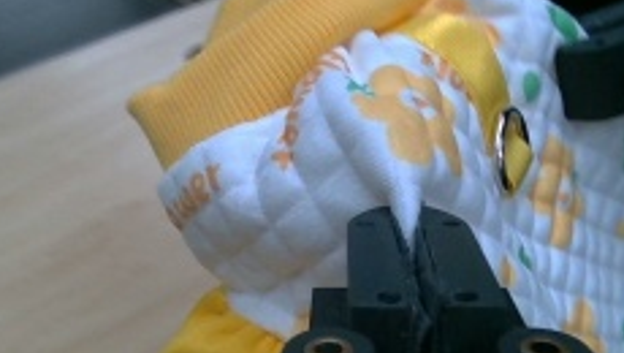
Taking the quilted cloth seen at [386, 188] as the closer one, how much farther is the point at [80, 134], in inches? 12.3
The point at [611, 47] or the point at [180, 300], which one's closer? point at [611, 47]
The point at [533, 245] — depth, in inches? 6.5
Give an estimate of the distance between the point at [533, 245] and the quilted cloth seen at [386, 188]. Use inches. 3.2
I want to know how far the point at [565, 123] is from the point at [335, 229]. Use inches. 3.7
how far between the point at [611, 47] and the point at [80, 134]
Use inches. 13.9
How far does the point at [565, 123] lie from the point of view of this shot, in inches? 6.7
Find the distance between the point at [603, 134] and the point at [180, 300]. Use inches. 8.7
